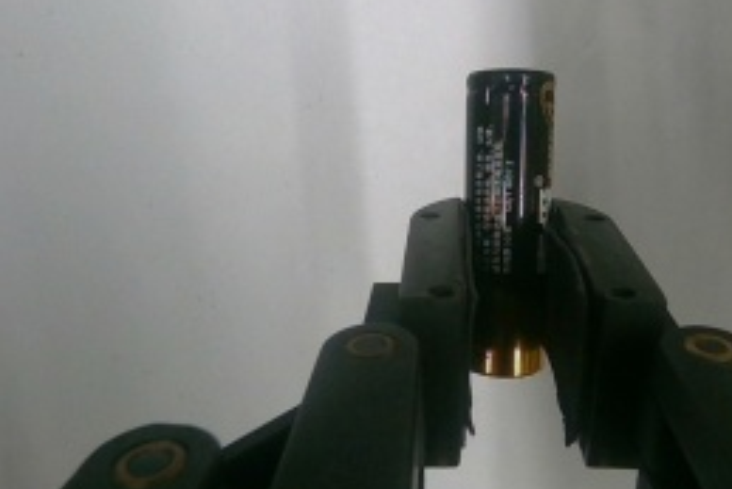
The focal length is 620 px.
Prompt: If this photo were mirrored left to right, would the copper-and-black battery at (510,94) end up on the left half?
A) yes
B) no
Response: A)

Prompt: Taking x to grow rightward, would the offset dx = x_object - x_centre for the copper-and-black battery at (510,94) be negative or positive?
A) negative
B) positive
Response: B)

